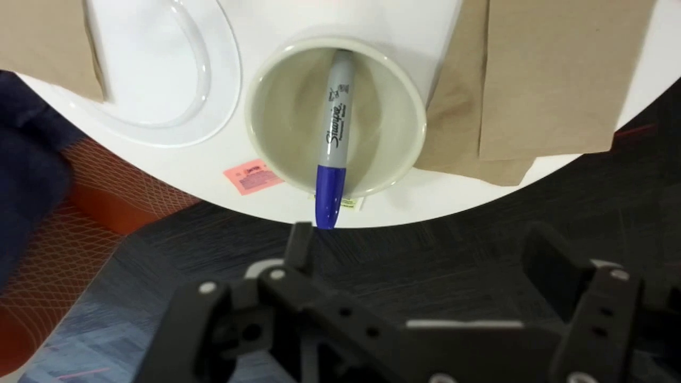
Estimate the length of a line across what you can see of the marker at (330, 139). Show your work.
True size ≈ 2.0 cm
Edge pixels: (321, 138), (347, 141)
Apparent size = √((347 − 321)² + (141 − 138)²) = 26 px
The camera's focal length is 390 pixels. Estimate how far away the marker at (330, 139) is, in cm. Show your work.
Distance from the camera = focal length × true size / apparent size = 390 × 2.0 / 26 = 30.0 cm
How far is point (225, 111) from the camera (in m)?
0.356
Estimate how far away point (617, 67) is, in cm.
29.7
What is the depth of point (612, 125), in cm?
32.7
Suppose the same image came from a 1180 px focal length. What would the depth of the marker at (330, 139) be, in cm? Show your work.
Distance from the camera = focal length × true size / apparent size = 1180 × 2.0 / 26 = 90.8 cm
